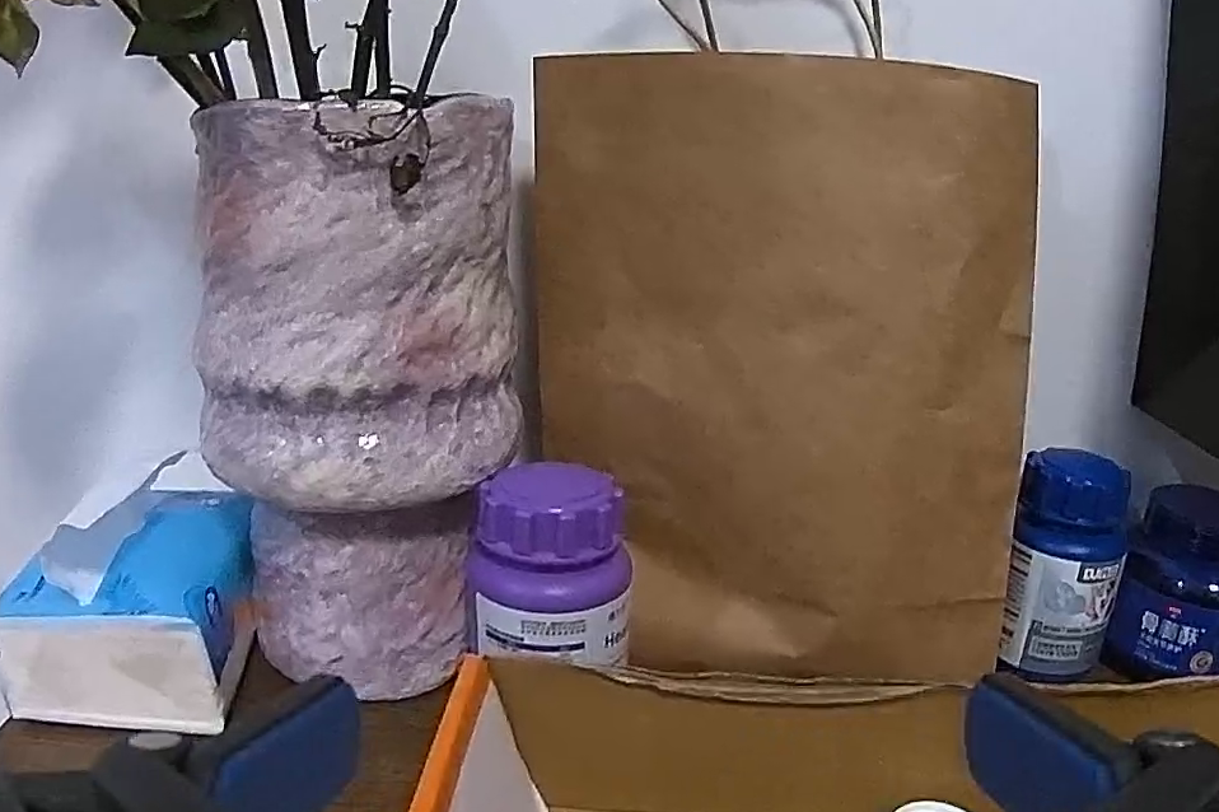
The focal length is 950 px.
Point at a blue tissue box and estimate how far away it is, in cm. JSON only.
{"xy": [150, 653], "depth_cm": 31.7}
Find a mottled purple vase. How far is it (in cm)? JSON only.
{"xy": [355, 331], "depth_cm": 30.4}
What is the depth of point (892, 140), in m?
0.33
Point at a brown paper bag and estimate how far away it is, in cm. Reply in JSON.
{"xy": [780, 251], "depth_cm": 34.4}
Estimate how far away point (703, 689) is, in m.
0.29
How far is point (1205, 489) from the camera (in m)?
0.42
